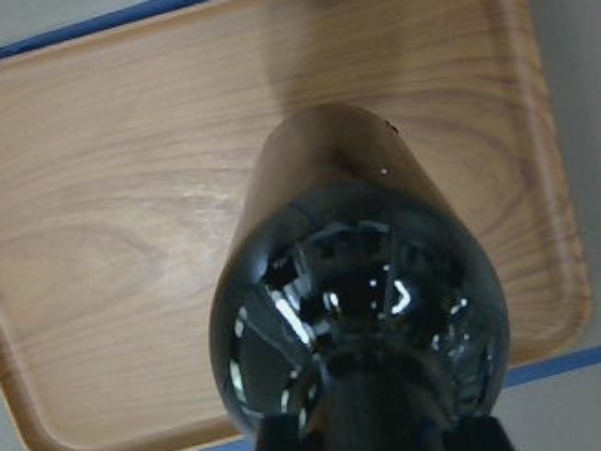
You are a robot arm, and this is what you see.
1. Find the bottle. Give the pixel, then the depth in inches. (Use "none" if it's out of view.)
(355, 311), 7 in
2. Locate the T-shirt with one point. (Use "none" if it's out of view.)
none
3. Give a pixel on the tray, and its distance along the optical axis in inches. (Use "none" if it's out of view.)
(92, 201), 17 in
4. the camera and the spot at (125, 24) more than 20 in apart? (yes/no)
no
